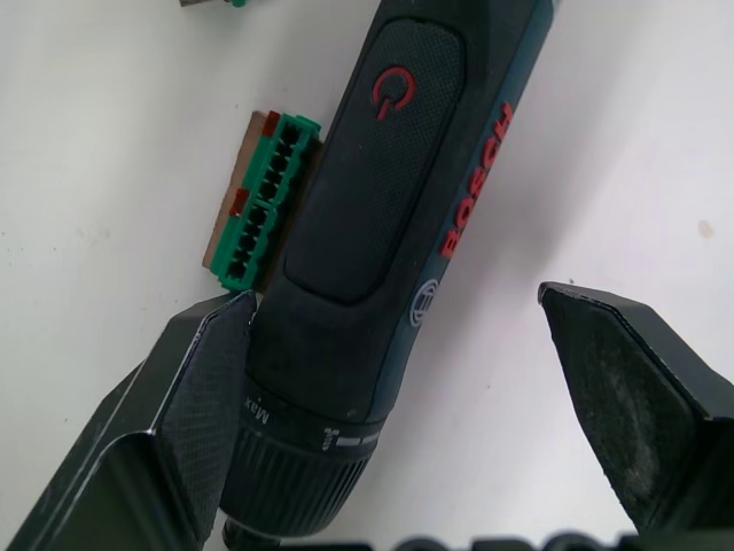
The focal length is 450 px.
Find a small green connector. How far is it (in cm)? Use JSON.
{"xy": [279, 165], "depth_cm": 11.2}
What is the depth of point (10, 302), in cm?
12.7
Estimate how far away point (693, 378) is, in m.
0.06
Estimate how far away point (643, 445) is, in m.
0.07
